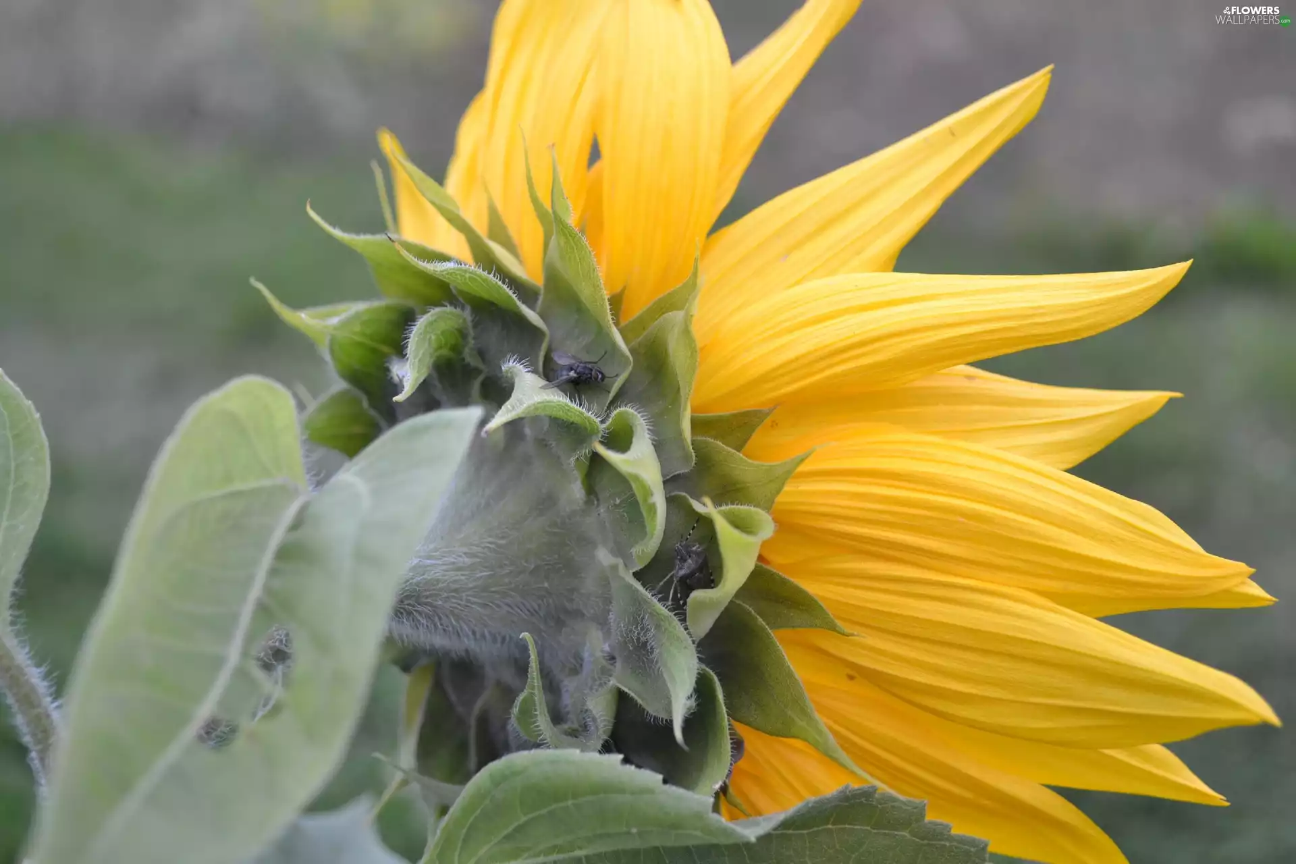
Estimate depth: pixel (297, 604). 17.4 centimeters
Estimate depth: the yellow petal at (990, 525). 22.9 centimeters
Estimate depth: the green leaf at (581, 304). 23.7 centimeters
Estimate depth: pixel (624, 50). 25.4 centimeters
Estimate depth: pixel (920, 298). 23.6 centimeters
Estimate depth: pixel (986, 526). 22.9 centimeters
